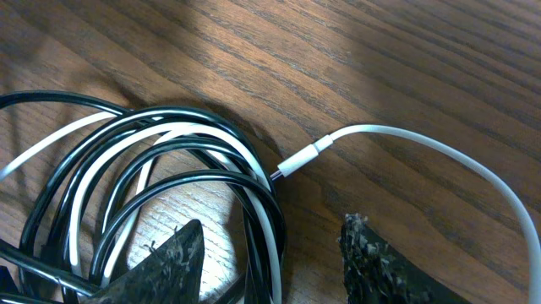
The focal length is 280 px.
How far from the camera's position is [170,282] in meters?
0.067

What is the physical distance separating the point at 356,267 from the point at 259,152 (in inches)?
2.45

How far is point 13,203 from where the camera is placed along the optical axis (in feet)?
0.405

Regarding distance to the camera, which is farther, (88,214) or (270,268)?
(88,214)

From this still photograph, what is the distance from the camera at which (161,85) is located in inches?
4.91

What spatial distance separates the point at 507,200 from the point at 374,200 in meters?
0.053

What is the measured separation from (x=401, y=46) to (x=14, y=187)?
185 mm

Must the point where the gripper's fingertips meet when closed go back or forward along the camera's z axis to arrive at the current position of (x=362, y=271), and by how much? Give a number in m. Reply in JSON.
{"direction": "back", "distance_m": 0.027}

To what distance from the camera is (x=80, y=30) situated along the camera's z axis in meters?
0.131

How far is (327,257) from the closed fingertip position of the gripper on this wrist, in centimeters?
3.1

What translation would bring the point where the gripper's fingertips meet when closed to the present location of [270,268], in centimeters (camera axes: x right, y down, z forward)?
(0.1, 0.7, 0.3)

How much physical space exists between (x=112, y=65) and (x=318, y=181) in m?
0.109

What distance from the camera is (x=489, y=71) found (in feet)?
0.379

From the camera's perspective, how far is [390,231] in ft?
0.363

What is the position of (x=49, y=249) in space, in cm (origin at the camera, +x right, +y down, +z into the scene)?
(-9.0, 4.1, 11.2)

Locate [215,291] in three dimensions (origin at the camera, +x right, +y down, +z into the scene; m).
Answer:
(-0.021, 0.058, 0.113)

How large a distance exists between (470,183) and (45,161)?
185 millimetres

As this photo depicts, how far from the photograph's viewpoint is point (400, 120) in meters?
0.116

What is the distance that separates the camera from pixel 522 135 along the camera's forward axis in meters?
0.111

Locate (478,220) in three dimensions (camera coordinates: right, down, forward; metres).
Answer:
(0.084, 0.028, 0.109)

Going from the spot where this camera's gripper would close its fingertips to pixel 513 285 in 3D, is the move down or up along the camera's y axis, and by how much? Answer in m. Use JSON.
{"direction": "down", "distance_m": 0.017}

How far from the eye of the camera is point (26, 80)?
130 millimetres

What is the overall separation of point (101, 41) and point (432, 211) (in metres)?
0.166

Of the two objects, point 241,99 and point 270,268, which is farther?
point 241,99

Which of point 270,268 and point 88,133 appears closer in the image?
point 270,268
